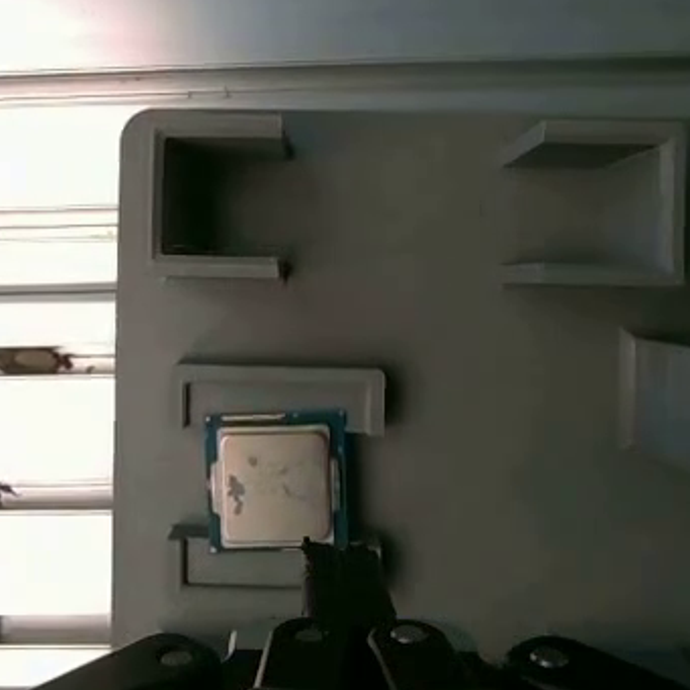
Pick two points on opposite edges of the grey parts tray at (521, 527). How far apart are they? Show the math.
True size ≈ 14.9 cm
Edge pixels: (497, 650), (513, 118)
Apparent size = √((513 - 497)² + (650 - 118)²) = 532 px
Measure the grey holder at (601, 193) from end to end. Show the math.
True size ≈ 3.8 cm
Edge pixels: (590, 285), (593, 121)
Apparent size = √((593 - 590)² + (285 - 121)²) = 164 px
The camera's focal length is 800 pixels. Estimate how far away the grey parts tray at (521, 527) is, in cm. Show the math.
Depth = focal length · true size / apparent size = 800 · 14.9 / 532 = 22.4 cm
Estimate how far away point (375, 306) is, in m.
0.223
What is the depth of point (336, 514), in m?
0.212
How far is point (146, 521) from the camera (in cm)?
22.4
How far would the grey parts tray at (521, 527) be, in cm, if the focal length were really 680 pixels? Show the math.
Depth = focal length · true size / apparent size = 680 · 14.9 / 532 = 19.0 cm
